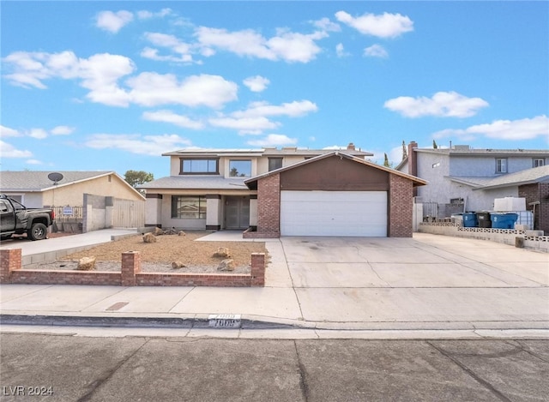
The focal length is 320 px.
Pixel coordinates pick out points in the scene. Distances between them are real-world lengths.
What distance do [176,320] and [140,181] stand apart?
50.8 meters

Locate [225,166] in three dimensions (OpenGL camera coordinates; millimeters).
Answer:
(-3521, 2449, -22719)

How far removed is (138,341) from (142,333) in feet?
1.15

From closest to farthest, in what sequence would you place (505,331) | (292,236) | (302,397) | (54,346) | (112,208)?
(302,397) → (54,346) → (505,331) → (292,236) → (112,208)

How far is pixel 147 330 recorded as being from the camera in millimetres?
5293

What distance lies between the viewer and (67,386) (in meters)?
3.53

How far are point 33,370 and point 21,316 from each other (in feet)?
7.71

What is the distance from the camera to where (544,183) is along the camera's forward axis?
16.5 m

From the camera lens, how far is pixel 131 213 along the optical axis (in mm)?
22375

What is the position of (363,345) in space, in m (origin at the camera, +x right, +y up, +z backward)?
(1.35, -2.18, -4.82)

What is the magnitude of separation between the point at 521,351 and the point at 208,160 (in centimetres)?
2095

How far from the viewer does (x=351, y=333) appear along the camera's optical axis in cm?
530

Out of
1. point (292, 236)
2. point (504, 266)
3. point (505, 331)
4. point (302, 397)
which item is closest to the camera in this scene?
point (302, 397)

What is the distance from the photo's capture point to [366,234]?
16.4 meters

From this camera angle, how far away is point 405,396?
3426 millimetres

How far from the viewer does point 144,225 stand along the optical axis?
22.1 metres

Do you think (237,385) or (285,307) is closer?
(237,385)

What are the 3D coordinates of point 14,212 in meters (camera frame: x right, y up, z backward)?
(-11.41, -0.49, -13.95)

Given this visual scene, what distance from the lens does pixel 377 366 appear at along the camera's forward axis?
412 cm

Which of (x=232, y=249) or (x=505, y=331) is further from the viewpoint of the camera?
(x=232, y=249)

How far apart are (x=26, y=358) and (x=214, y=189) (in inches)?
629

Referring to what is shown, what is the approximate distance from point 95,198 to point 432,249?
745 inches

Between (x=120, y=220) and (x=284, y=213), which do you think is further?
(x=120, y=220)
